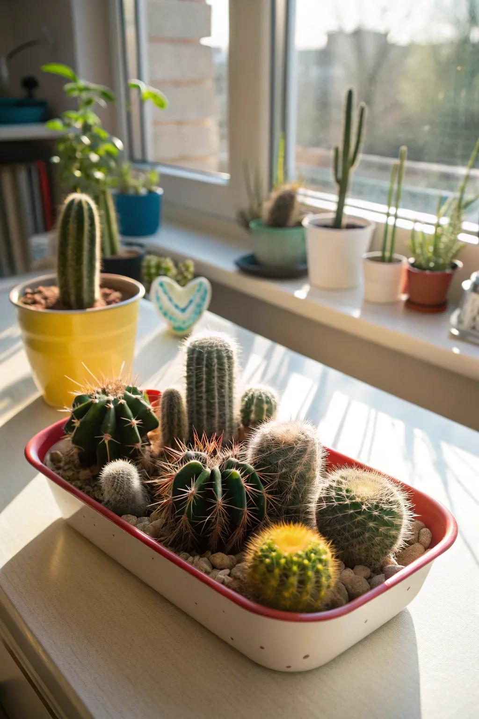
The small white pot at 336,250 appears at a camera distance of 1.35m.
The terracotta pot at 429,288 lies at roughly 1.29m from the camera.
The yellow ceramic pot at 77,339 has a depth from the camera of 1.09m.
